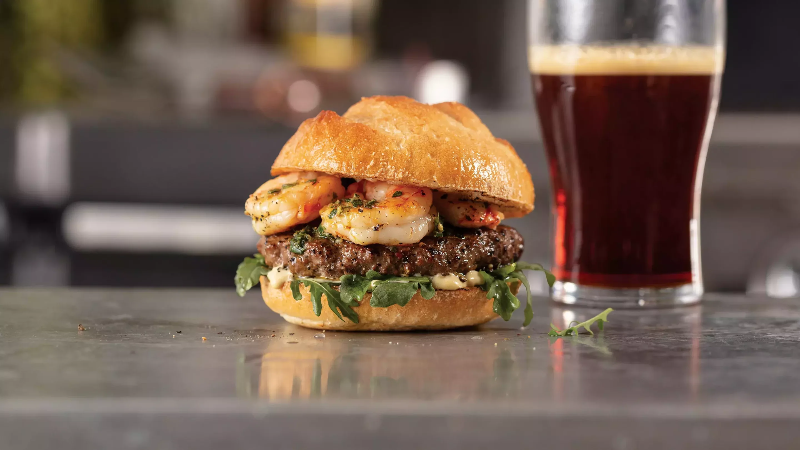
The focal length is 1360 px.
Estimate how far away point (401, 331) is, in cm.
54.7
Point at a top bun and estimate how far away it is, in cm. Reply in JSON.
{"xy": [411, 150], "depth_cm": 52.6}
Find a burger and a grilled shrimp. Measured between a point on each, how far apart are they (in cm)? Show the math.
Burger: at (391, 221), depth ≈ 52.5 cm
Grilled shrimp: at (381, 214), depth ≈ 52.4 cm
Difference across the image ≈ 0.5 cm
Depth difference = 52.5 - 52.4 = 0.1 cm
Straight-line distance = √(difference across the image² + depth difference²) = √(0.5² + 0.1²) = 0.5 cm
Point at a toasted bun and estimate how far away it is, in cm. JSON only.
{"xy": [388, 317], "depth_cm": 53.6}
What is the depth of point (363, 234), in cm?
52.6
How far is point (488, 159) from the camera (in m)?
0.541
